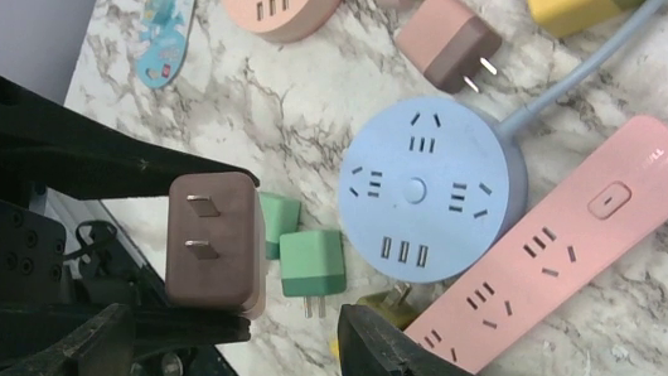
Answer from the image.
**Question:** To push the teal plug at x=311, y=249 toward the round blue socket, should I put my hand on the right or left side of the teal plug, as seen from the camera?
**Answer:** left

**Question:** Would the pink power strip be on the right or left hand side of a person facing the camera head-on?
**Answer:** left

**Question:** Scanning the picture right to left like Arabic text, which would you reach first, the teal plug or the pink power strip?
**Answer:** the pink power strip

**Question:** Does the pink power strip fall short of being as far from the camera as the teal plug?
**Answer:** yes

